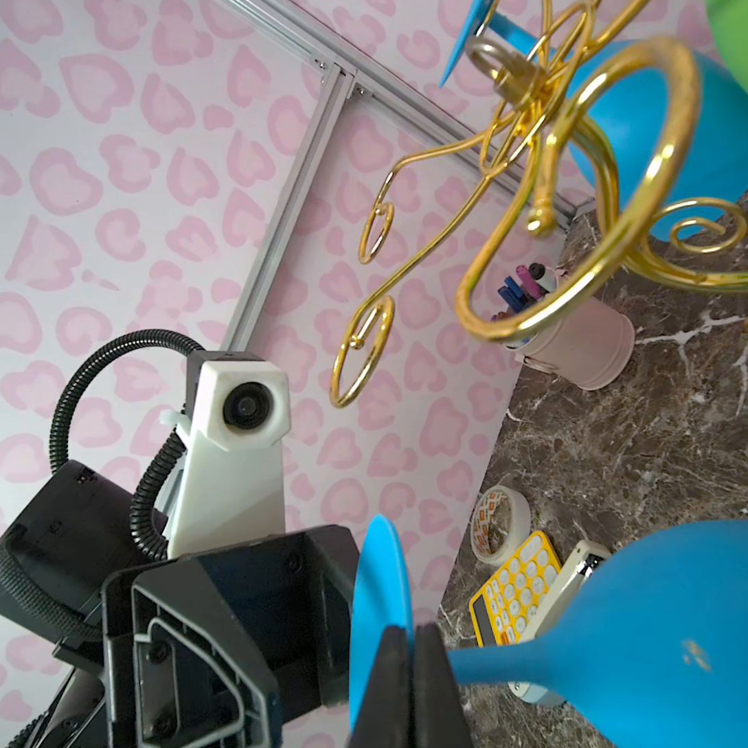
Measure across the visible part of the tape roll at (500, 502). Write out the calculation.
Real span ≈ 9.7 cm
Edges: (482, 561), (517, 491)
Apparent span = √((517 - 482)² + (561 - 491)²) = 78 px
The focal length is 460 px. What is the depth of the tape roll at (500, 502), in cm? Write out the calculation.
Depth = focal length · real span / apparent span = 460 · 9.7 / 78 = 57.2 cm
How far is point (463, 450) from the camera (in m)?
0.75
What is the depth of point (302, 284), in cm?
64.6
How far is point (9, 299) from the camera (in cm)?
53.4
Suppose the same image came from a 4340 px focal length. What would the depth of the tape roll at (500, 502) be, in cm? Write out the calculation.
Depth = focal length · real span / apparent span = 4340 · 9.7 / 78 = 539.7 cm
